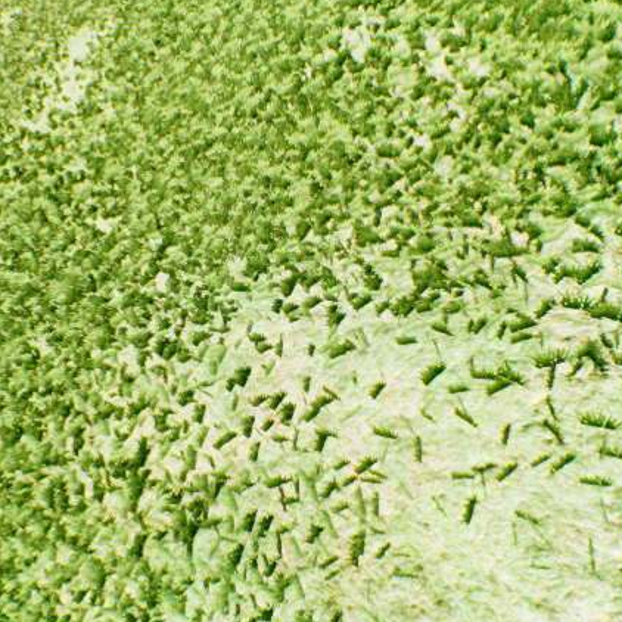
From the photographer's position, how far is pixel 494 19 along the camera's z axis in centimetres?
286

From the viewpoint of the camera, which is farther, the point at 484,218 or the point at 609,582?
the point at 484,218

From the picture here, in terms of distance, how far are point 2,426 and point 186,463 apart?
166cm

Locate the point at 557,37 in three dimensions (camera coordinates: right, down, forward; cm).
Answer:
(128, -144, 260)

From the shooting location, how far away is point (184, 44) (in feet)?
15.6

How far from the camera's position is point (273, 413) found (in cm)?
229

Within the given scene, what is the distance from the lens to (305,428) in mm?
2188

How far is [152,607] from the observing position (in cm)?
203

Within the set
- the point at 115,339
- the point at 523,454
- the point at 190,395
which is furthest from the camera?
the point at 115,339

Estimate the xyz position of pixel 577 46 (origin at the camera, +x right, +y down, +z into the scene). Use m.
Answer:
(1.31, -1.33, 2.49)

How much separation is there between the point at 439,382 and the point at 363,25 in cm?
289

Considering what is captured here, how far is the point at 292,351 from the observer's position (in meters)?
2.42

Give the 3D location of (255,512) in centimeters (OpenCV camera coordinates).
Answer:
(-25, 88, 208)

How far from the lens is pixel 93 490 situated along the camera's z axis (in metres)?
2.41

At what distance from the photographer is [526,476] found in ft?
5.79

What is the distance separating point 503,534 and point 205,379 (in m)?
1.55

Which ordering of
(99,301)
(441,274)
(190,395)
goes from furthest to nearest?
(99,301) > (190,395) > (441,274)

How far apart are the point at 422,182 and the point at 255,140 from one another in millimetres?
1331

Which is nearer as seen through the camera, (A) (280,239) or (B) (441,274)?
(B) (441,274)

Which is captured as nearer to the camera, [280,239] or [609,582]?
[609,582]

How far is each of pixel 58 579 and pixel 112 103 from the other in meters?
4.48

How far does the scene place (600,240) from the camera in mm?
2057

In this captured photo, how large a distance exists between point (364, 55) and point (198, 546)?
10.4ft
